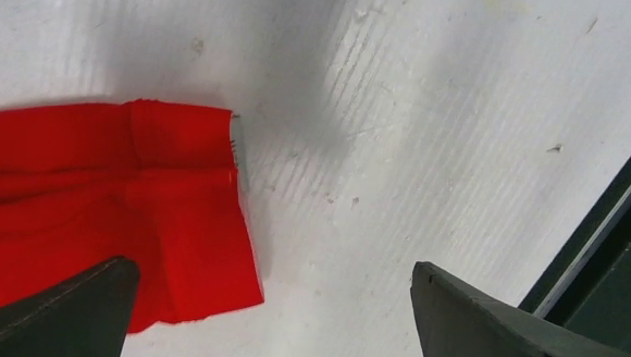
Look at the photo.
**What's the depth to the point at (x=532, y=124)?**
20.4 cm

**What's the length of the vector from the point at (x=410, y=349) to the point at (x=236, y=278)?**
11.7 cm

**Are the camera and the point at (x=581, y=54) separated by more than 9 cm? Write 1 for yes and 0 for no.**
1

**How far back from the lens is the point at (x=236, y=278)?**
18.3 cm

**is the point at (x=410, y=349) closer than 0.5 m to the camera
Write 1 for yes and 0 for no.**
1

